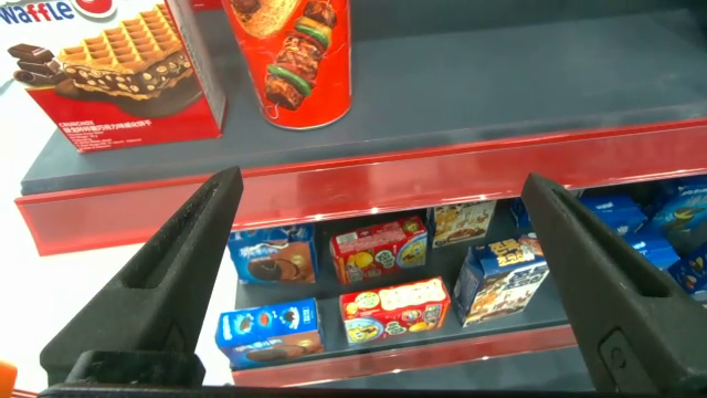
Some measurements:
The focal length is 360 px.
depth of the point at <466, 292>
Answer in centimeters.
Around 48.1 cm.

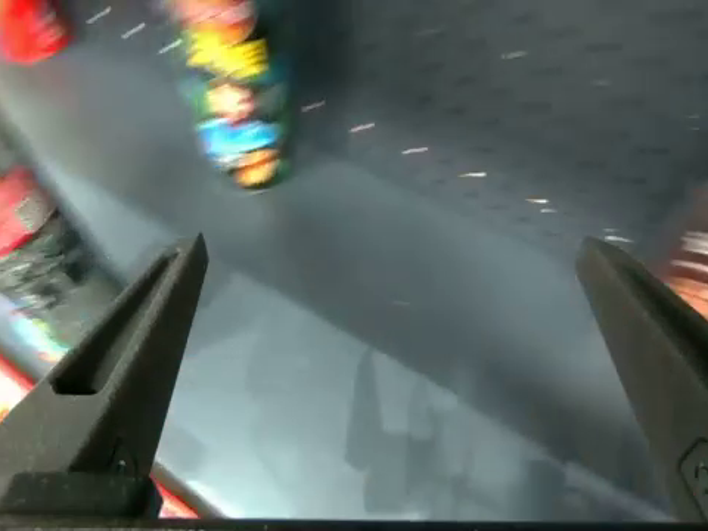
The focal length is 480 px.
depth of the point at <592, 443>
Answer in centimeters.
Around 32.0 cm.

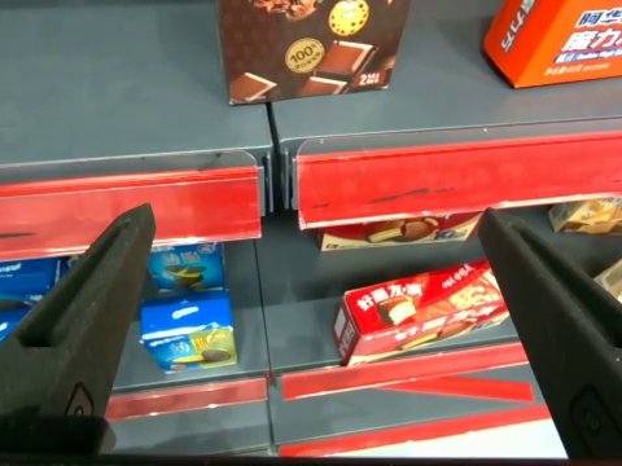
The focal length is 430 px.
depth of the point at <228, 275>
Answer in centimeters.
Around 57.8 cm.

